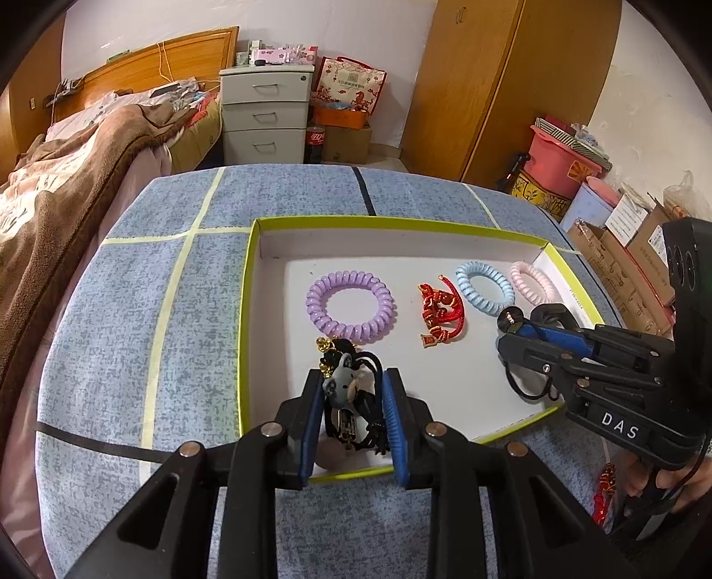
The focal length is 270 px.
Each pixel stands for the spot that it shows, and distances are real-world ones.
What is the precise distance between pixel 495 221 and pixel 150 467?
0.375 meters

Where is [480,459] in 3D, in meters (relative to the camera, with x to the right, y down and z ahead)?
(0.038, 0.045, 0.066)

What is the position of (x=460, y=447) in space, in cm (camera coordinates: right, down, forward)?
(3.2, 4.1, 6.8)

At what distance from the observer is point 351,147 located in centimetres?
133.9

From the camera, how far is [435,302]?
6.60 inches

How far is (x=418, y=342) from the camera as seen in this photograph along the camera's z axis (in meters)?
0.161

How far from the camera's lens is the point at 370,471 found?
0.282ft

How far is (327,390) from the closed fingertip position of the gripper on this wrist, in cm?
1.9

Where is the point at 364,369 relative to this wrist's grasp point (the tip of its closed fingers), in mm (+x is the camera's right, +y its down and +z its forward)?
(7, -2, 11)

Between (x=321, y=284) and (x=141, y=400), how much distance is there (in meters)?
0.128

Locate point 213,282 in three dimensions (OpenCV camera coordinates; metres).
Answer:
(-0.091, -0.016, 0.164)

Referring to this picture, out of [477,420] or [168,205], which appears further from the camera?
[168,205]

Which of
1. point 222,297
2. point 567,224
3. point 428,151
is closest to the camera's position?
point 222,297

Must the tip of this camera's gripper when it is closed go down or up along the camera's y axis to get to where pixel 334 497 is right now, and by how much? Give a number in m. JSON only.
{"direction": "down", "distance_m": 0.052}

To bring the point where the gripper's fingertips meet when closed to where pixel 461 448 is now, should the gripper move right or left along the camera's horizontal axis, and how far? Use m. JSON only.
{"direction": "right", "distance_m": 0.032}

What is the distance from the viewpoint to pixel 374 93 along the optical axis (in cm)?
112.6

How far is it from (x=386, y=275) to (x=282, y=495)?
15.1cm

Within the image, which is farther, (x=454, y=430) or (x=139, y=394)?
(x=139, y=394)

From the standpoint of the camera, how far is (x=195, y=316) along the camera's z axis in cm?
14.7

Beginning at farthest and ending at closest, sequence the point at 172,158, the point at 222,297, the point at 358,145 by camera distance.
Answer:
the point at 358,145
the point at 172,158
the point at 222,297

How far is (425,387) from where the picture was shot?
0.471 ft

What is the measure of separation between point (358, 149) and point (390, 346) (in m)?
1.501

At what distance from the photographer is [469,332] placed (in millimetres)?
172

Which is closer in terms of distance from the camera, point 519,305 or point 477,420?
point 477,420

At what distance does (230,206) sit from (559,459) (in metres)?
0.328

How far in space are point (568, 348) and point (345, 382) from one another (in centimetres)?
14.5

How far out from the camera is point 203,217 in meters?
0.204
